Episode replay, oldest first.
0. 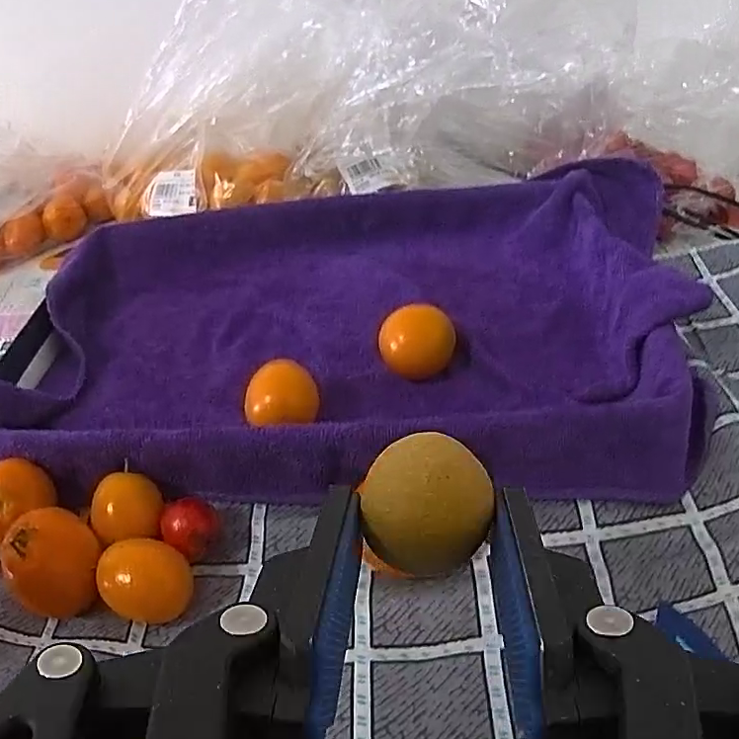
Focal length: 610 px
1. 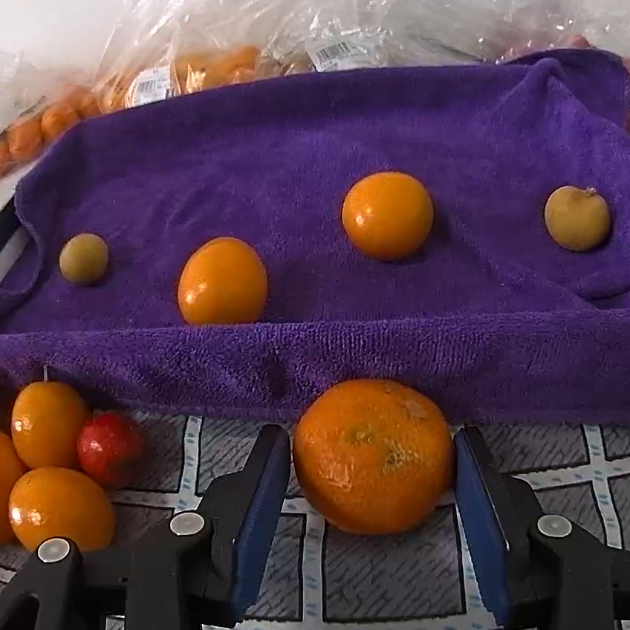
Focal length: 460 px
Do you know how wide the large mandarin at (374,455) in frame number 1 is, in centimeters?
3.9 cm.
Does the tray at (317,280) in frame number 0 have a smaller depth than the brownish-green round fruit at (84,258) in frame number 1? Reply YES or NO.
NO.
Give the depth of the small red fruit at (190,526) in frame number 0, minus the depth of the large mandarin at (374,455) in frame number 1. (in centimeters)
10.3 cm.
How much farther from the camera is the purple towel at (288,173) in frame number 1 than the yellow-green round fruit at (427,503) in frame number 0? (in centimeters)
12.0 cm.
